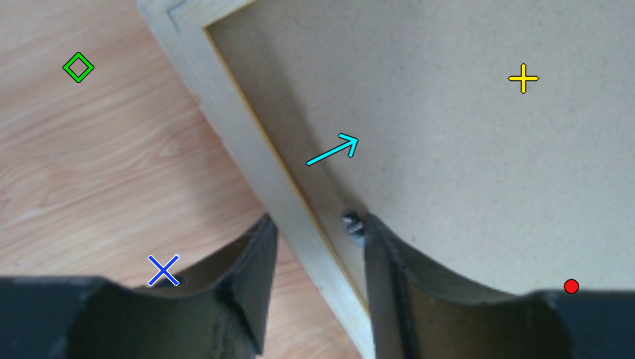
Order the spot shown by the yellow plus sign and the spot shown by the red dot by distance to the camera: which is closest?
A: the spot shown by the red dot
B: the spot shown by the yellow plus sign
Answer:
B
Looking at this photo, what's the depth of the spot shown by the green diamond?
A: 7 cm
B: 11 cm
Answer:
B
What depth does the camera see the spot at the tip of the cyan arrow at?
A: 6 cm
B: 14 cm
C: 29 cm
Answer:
B
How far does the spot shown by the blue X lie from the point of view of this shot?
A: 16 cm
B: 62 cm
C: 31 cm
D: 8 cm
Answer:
A
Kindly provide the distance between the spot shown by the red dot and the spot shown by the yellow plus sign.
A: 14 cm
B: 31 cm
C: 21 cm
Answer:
A
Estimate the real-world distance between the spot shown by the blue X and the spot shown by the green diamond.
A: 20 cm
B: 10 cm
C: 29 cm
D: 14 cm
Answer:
B
